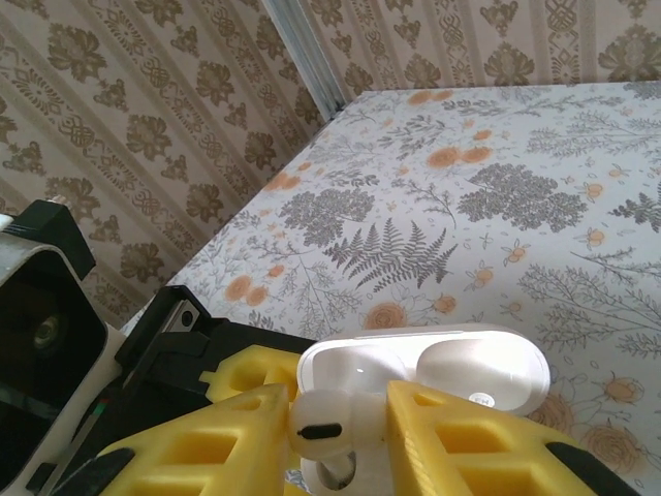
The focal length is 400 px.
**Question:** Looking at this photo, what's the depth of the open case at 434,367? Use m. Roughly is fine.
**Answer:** 0.10

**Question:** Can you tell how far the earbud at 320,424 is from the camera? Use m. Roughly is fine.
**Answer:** 0.08

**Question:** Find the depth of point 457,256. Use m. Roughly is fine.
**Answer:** 0.39

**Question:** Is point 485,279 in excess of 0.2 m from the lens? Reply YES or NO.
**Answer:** YES

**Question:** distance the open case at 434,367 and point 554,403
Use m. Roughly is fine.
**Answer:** 0.22

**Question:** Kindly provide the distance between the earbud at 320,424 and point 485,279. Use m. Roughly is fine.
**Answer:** 0.31

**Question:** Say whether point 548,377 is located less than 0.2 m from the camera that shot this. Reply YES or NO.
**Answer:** YES

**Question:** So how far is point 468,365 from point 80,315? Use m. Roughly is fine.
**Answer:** 0.09

